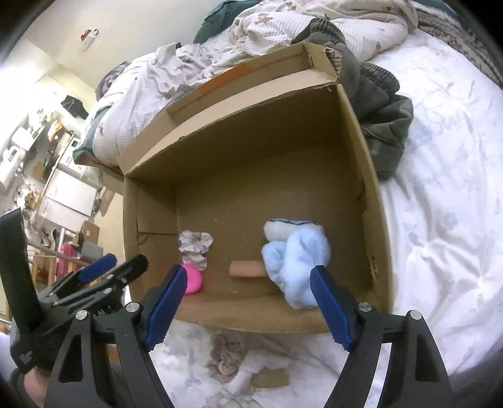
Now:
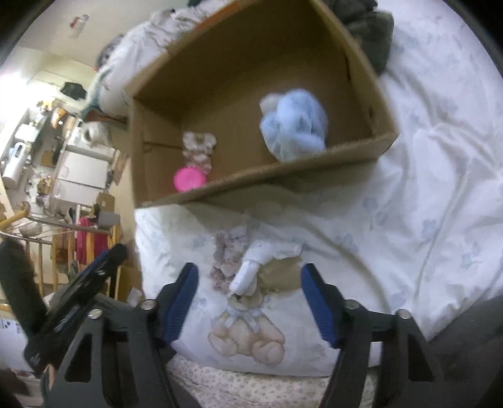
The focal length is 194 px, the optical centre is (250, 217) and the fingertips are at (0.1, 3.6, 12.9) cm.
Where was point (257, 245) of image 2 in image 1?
[252, 357]
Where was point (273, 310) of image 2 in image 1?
[263, 398]
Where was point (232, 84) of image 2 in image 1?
[235, 178]
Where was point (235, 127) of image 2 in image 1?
[234, 232]
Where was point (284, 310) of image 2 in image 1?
[273, 399]
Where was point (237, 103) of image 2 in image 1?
[239, 201]
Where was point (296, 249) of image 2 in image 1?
[287, 362]
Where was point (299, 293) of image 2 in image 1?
[286, 388]
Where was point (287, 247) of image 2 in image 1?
[278, 360]
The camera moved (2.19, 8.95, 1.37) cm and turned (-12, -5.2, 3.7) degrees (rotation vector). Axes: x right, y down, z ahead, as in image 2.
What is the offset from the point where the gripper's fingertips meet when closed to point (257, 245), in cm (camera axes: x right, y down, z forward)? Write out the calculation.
Match in image 1: (252, 357)
Lens distortion: too large to triangulate
Depth ≈ 18.8 cm
Right of the camera = (x - centre x) · depth / focal length = (257 - 250) · 18.8 / 194 = 0.7 cm
Down from the camera = (y - centre y) · depth / focal length = (245 - 217) · 18.8 / 194 = 2.7 cm
From the fingertips = (right, down, depth) - fingertips = (0.7, 2.7, 18.8) - (0.1, 3.6, 12.9) = (0.6, -0.9, 5.9) cm
Would the fingertips close on that exact spot? no
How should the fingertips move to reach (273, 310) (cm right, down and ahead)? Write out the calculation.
Match in image 1: (263, 398)
Lens distortion: too large to triangulate
Depth ≈ 19.4 cm
Right of the camera ≈ 2.6 cm
Down from the camera ≈ 10.2 cm
From the fingertips = (right, down, depth) - fingertips = (2.6, 10.2, 19.4) - (0.1, 3.6, 12.9) = (2.5, 6.6, 6.5) cm
Would the fingertips close on that exact spot? no
